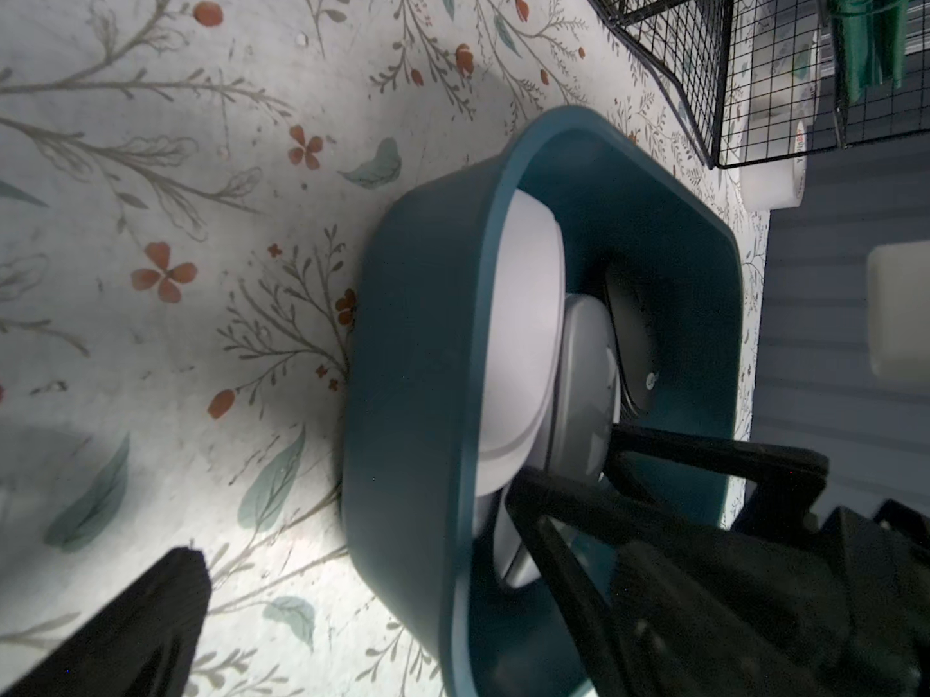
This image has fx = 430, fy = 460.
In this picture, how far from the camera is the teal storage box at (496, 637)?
The distance between the lens and the teal storage box is 145mm.
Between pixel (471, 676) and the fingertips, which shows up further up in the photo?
The fingertips are further up in the photo.
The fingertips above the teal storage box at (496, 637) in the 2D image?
Yes.
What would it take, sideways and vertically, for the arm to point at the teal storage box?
To aim the arm at the teal storage box, jog it 32mm right and 66mm down.
